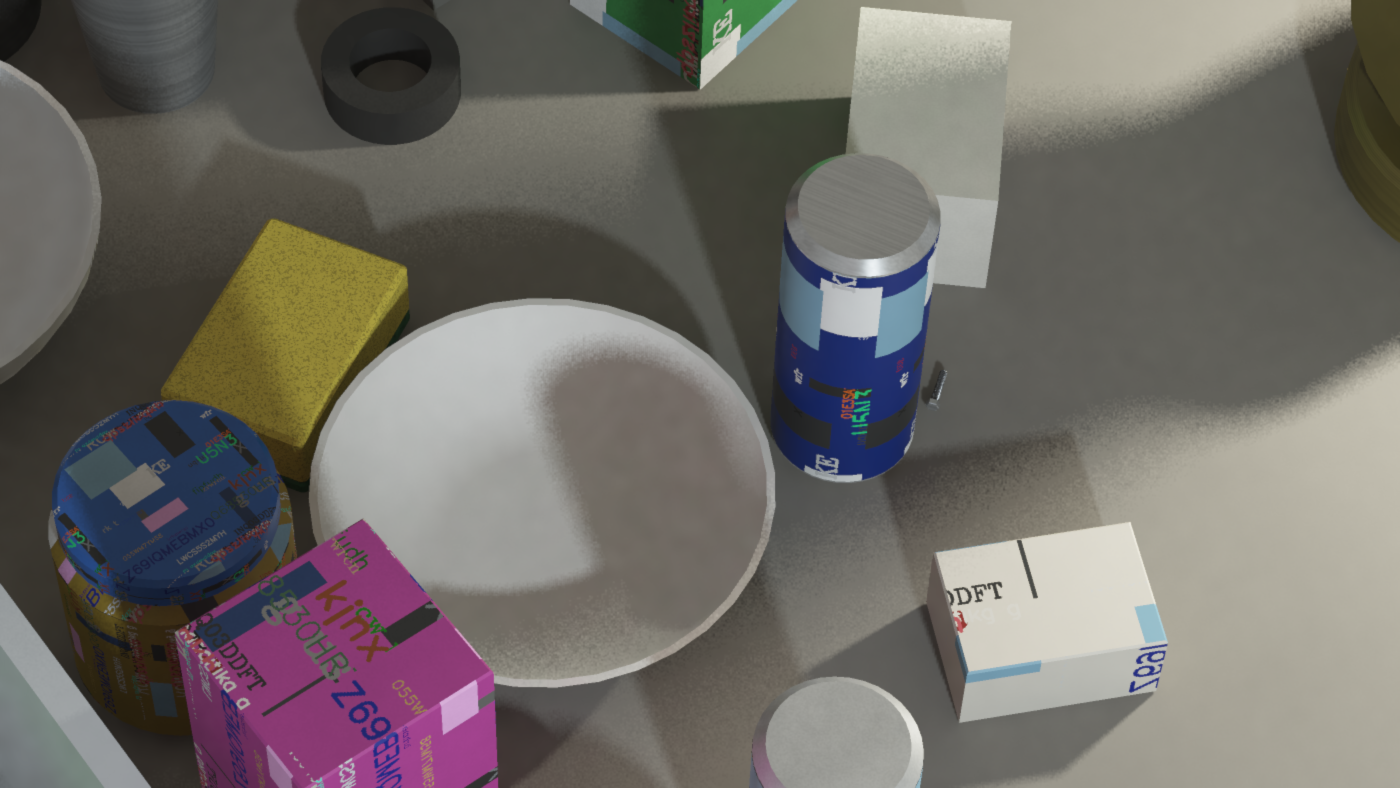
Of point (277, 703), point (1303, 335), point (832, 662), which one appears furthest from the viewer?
point (1303, 335)

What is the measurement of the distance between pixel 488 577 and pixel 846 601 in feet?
0.421

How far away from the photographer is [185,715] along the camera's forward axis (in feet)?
4.201

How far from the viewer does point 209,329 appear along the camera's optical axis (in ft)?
4.454

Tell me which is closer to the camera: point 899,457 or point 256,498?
point 256,498

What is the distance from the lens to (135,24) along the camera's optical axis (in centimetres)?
140.2

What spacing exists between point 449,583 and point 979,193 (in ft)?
0.796

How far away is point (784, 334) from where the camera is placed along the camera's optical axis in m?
1.312

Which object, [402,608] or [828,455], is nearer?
[402,608]

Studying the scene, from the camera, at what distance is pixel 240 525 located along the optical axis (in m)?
1.231

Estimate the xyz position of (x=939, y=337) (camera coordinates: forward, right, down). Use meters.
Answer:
(1.404, 0.090, -0.021)

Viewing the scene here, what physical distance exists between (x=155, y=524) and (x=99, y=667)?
69mm

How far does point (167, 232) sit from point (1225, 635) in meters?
0.427

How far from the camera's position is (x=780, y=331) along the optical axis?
1.317m

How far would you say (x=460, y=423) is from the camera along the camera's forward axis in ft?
4.479

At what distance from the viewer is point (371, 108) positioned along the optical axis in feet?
4.712

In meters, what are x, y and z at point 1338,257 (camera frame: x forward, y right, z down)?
(1.431, 0.244, -0.052)

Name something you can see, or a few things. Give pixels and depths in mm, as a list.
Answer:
- can [853, 315]: 1276 mm
- sponge [292, 339]: 1356 mm
